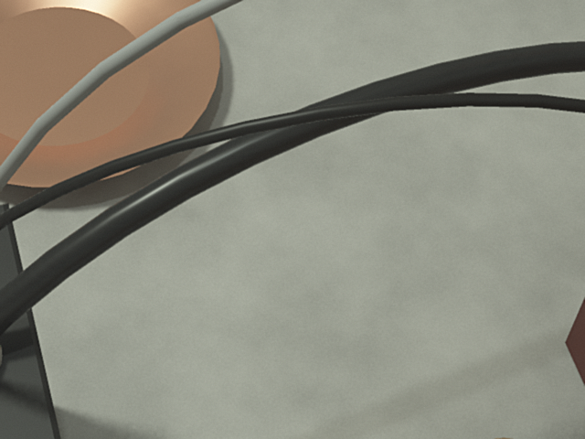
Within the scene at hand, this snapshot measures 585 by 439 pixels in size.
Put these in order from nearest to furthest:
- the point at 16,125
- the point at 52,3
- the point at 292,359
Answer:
the point at 292,359 → the point at 16,125 → the point at 52,3

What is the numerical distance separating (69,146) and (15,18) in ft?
0.287

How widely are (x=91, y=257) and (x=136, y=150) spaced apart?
234mm

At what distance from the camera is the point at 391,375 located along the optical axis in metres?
0.619

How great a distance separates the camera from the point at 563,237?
2.186 feet

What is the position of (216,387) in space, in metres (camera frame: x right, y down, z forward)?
(-0.033, 0.072, 0.610)

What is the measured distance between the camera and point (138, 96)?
0.694m

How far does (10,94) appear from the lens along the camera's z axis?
0.690m

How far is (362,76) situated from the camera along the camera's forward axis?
28.16 inches

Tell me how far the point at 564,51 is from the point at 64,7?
0.330 m

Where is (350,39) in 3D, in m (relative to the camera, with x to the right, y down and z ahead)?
(0.030, -0.092, 0.729)

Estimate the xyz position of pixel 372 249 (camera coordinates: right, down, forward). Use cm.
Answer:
(3.7, 1.4, 65.6)

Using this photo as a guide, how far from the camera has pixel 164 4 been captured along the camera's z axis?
717 mm

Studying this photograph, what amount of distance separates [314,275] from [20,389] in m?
0.227

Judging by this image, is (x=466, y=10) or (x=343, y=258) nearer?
(x=343, y=258)

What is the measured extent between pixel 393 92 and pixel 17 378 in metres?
0.147

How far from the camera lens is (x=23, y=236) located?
0.648m

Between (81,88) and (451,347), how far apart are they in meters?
0.333

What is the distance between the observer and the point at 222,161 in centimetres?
43.1

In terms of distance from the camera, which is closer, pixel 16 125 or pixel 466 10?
pixel 16 125

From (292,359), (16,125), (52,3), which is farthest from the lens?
(52,3)

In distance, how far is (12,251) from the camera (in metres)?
0.469

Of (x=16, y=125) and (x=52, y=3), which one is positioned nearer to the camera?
(x=16, y=125)
